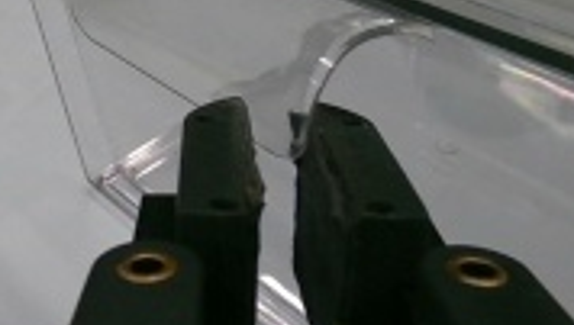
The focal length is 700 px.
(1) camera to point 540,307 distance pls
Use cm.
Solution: Around 7.0 cm.
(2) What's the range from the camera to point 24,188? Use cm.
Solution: The depth is 22.9 cm.
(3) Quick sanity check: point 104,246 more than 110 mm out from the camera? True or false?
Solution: True.
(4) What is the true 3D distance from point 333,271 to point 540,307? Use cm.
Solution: Roughly 2.3 cm in a straight line.
